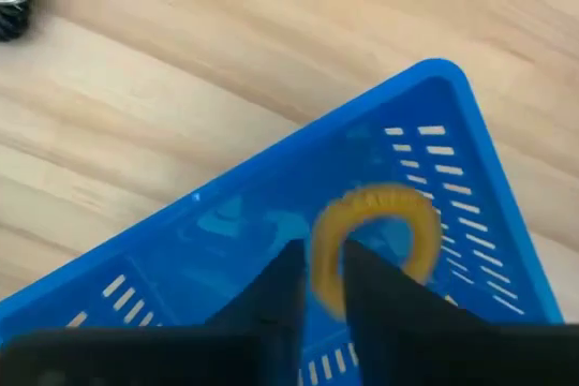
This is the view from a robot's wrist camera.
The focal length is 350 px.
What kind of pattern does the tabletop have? Streaky wood grain
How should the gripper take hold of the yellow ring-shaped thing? Close the jaws gently on one side of the ring, then lift it straight up.
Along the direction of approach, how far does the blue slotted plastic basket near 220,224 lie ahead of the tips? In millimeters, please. 42
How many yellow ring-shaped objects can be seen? Just one
